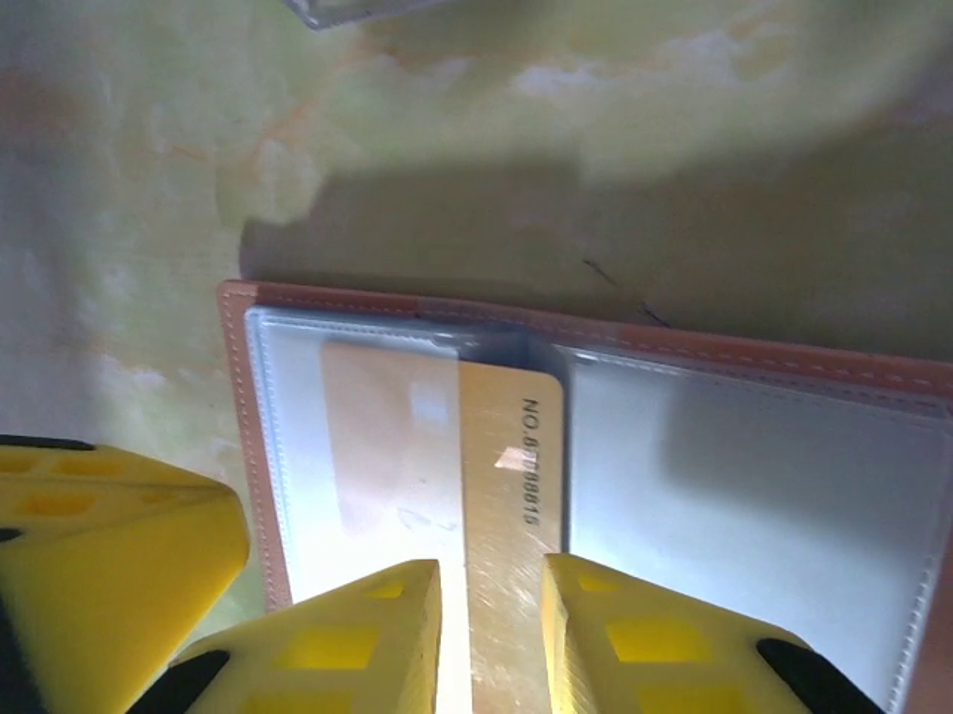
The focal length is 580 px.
Question: For the gold credit card at (x=507, y=478), what's the left/right correction for the gripper?
Answer: The sideways correction needed to align the end effector with the gold credit card at (x=507, y=478) is 0.3 cm right.

Question: on the wrist cam picture how far up or down is the gold credit card at (x=507, y=478) from where the fingers aim
Answer: The vertical component of the gold credit card at (x=507, y=478)'s offset from the gripper axis, in the wrist image, is 0.6 cm up.

Question: Find the distance between the gold credit card at (x=507, y=478) and the camera.
Answer: The gold credit card at (x=507, y=478) has a depth from the camera of 10.8 cm.

